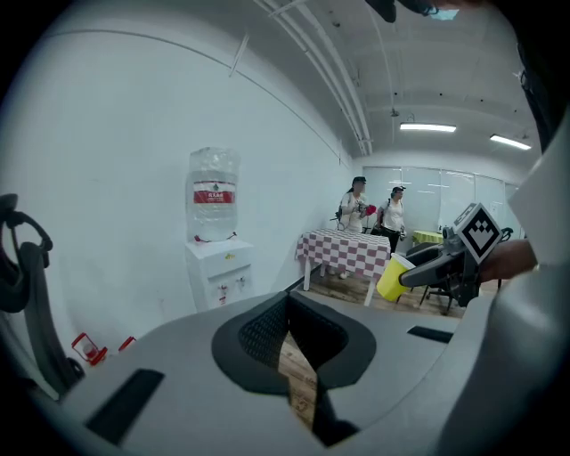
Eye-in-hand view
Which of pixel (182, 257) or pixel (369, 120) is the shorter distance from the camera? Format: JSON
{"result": "pixel (182, 257)"}

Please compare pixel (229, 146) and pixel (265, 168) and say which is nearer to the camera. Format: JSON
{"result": "pixel (229, 146)"}

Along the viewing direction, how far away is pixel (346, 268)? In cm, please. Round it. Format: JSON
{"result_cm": 117}

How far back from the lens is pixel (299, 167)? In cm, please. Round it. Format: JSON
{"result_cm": 137}

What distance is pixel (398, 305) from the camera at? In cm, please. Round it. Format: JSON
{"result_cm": 112}

